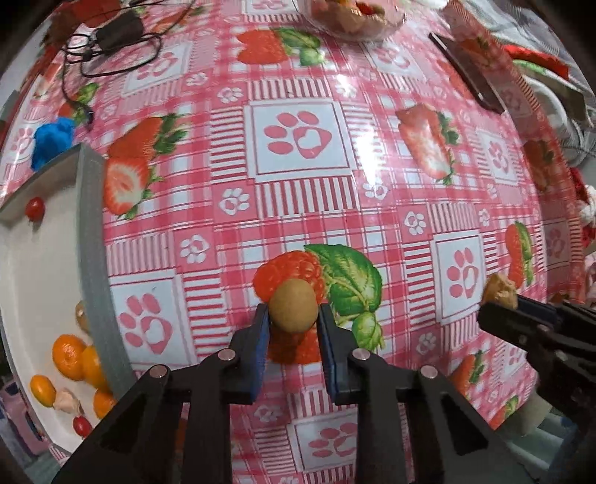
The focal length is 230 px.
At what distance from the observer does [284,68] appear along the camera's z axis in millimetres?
155

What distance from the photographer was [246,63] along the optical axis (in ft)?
0.497

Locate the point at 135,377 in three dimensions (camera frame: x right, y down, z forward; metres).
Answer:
(-0.122, 0.096, 0.128)

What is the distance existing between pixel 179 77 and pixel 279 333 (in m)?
0.234

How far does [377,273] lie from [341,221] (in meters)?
0.043

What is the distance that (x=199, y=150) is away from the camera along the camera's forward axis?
144 millimetres

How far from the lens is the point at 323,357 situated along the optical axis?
9.3 cm

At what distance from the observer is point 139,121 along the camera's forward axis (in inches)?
5.52

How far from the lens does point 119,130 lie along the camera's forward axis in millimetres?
138

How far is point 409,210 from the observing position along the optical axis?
156 millimetres

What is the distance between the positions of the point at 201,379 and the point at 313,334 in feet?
0.300

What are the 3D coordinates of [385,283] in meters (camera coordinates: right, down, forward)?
(0.065, 0.021, 0.151)

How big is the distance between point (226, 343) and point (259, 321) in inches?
1.97

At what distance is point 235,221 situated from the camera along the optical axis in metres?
0.144

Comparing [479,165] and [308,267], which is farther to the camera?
[479,165]

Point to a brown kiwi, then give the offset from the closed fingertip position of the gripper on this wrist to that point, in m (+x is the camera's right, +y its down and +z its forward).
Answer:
(292,311), offset (0.000, -0.006, -0.019)

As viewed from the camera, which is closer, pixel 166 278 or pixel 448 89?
pixel 166 278
